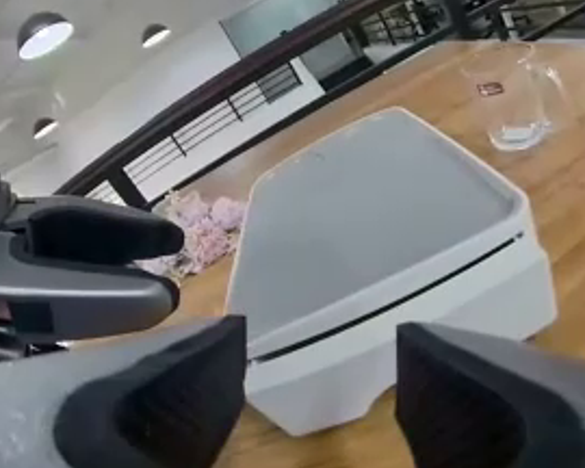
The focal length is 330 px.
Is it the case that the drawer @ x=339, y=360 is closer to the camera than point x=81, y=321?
No.
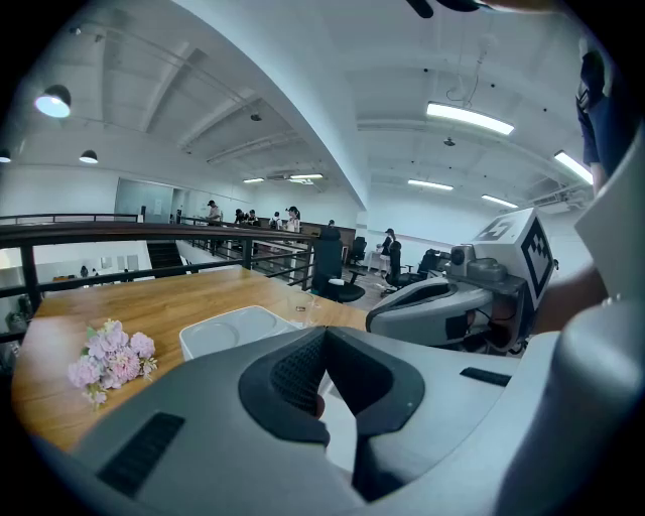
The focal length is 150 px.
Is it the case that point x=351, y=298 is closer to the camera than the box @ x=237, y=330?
No.
